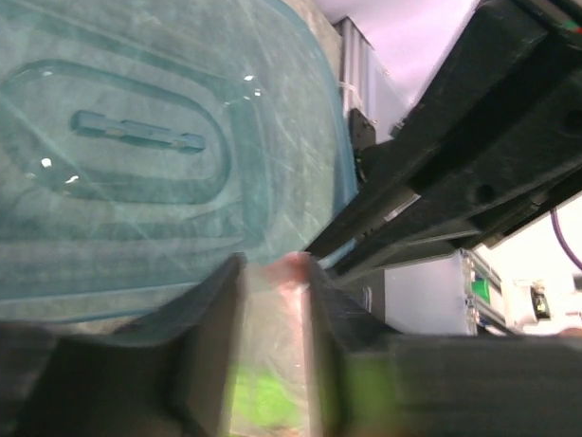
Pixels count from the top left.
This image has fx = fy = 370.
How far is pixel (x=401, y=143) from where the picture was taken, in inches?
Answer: 5.5 in
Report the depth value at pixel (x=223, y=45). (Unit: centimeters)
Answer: 38.4 cm
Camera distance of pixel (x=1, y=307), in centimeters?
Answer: 20.0 cm
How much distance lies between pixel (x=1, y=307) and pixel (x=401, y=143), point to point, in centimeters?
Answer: 22.4 cm
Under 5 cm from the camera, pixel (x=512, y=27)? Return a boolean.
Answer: False
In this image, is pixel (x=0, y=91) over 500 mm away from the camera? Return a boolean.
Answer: False
